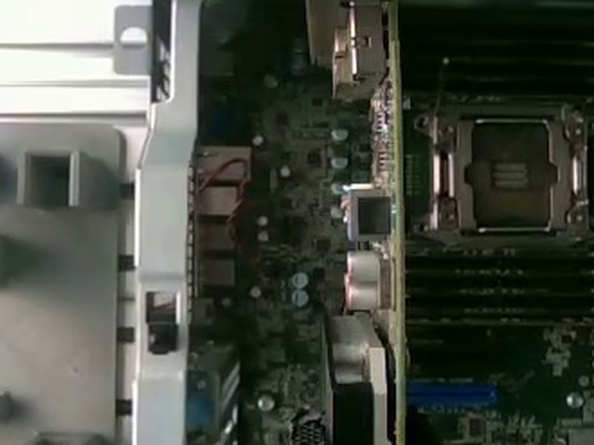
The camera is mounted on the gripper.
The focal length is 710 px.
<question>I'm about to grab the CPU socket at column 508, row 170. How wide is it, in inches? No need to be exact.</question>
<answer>3 in.</answer>
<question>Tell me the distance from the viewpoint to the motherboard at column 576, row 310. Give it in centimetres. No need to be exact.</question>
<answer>38 cm.</answer>
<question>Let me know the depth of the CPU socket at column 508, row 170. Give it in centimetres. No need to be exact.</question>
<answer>38 cm.</answer>
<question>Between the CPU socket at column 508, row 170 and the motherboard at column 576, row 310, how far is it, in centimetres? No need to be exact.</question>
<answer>8 cm.</answer>
